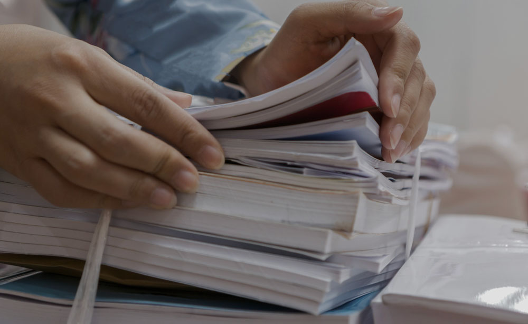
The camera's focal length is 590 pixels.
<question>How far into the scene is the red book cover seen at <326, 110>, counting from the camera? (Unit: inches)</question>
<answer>14.3 inches</answer>
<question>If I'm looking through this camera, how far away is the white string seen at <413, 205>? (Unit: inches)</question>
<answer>17.1 inches</answer>
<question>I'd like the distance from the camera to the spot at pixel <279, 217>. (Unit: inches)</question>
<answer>13.1 inches</answer>
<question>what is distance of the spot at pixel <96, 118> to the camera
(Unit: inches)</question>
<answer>13.6 inches</answer>
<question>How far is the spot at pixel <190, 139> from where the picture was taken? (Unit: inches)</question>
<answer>14.1 inches</answer>
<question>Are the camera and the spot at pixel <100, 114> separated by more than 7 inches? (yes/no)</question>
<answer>yes</answer>
